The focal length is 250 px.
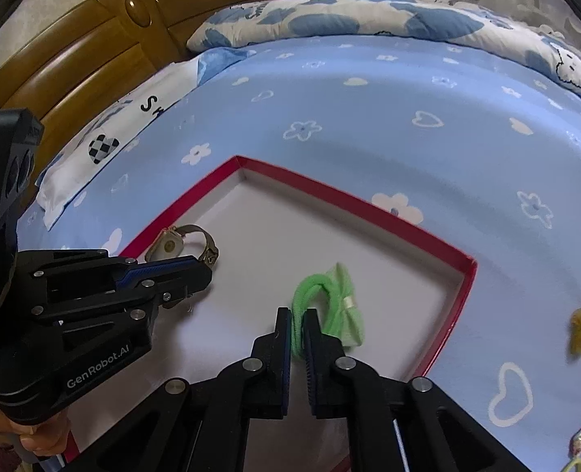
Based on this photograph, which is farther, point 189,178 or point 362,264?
point 189,178

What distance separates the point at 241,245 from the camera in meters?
0.181

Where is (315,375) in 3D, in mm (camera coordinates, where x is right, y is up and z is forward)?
(8, -45, 72)

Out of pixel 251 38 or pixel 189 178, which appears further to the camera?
pixel 251 38

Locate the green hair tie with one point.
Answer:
(328, 301)

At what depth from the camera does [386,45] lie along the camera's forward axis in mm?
423

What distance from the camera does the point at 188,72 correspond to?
0.501 meters

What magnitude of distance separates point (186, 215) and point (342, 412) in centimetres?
19.2

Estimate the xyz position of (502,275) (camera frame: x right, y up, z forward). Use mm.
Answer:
(136, -23, 115)

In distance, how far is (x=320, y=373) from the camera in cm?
7.2

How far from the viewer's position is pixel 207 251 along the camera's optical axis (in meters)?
0.167

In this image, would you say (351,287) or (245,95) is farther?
(245,95)

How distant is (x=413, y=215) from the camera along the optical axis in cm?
15.9

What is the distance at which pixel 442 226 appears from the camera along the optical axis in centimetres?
14.9

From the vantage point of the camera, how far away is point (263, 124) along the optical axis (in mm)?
287

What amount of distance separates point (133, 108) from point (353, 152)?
0.532 m

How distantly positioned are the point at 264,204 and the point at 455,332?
0.164m

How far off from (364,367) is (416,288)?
78mm
